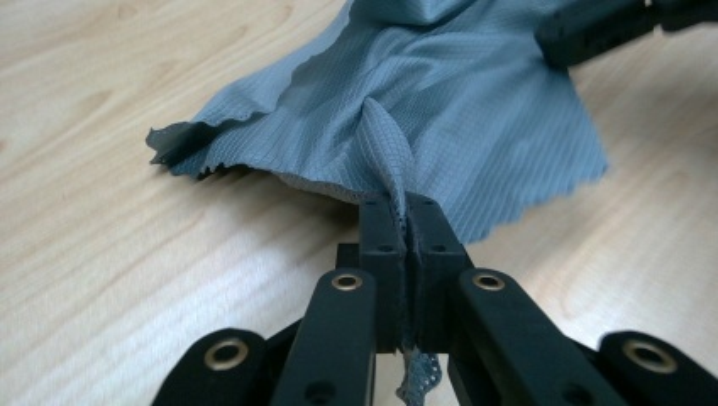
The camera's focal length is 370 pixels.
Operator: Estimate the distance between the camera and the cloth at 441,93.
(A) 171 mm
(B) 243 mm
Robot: A
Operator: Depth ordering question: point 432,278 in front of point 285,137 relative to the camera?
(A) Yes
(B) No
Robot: A
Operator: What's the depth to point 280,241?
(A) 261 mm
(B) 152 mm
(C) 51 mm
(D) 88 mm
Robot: B
